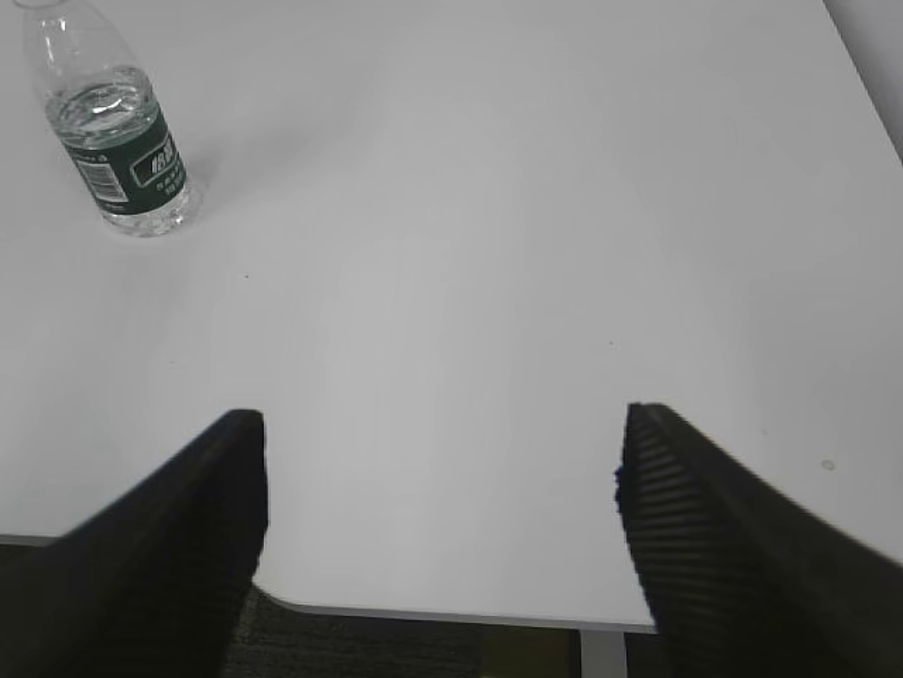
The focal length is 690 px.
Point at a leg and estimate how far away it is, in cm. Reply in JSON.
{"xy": [600, 654], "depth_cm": 37.1}
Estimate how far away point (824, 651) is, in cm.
6.2
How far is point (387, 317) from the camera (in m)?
0.419
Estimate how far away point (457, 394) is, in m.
0.388
